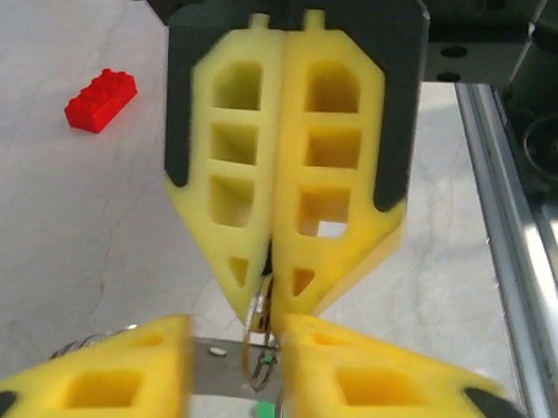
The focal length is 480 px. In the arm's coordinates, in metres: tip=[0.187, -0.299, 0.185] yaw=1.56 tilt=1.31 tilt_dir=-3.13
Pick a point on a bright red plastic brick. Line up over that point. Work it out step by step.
Bright red plastic brick: pixel (99, 102)
Spot straight below the gripper: (244, 384)
Gap right in the image ~ -0.125 m
Gap up in the image ~ 0.294 m
Image right, in the arm's axes = (cos(yaw), sin(yaw)) = (cos(1.56), sin(1.56)) = (0.011, 1.000)
Image up, in the arm's axes = (-sin(yaw), cos(yaw)) = (-1.000, 0.011)
Move = gap right * image right + gap up * image up = -0.125 * (0.011, 1.000) + 0.294 * (-1.000, 0.011) = (-0.295, -0.122) m
Goal = tip + move = (0.187, -0.299) + (-0.295, -0.122) = (-0.108, -0.421) m
Distance to move = sqrt((-0.295)**2 + (-0.122)**2) = 0.319 m
Lined up before moving (within 0.02 m)? 0.319 >= 0.02, so no
